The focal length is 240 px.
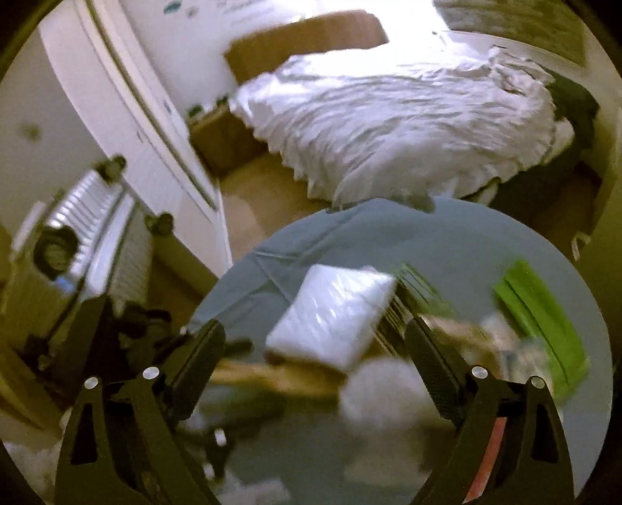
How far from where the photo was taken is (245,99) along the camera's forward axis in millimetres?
1485

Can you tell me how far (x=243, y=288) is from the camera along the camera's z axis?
0.325 m

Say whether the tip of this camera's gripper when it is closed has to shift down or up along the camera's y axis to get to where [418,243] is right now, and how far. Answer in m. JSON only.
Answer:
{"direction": "up", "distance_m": 0.057}

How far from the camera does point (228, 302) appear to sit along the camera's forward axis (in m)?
0.319

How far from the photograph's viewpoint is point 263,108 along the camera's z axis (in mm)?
1310

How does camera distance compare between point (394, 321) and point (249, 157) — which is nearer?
point (394, 321)

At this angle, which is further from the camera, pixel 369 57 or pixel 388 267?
pixel 369 57

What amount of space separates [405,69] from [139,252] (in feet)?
5.619

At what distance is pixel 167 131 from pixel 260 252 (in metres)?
1.332

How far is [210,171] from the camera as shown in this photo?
1.814 metres

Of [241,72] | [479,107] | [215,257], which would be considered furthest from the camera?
[241,72]

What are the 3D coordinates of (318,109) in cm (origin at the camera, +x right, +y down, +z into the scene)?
(2.4, -69.9, 96.2)

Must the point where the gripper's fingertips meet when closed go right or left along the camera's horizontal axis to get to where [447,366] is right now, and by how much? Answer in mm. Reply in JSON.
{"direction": "right", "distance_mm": 48}

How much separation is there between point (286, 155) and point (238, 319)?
95.2 centimetres

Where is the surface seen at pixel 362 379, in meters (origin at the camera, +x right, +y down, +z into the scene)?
(0.040, 0.095, 0.172)

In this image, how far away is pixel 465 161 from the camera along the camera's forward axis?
1.424 ft

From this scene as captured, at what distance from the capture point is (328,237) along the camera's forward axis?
12.87 inches

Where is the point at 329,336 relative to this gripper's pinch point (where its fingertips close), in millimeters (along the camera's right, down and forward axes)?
(13, 29, 71)

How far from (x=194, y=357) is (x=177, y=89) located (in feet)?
7.921

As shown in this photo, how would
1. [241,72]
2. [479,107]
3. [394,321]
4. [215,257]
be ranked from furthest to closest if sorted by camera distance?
[241,72], [215,257], [479,107], [394,321]

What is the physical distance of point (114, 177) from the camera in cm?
43.8

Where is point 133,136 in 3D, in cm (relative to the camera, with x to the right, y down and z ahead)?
(-77.4, -53.2, 72.3)

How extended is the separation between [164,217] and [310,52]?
2.045 metres

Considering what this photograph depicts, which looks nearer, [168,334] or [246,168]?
[168,334]

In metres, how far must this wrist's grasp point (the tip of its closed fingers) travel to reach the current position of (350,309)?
0.091

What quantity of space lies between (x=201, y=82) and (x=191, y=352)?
237.9cm

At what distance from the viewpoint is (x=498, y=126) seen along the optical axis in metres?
0.459
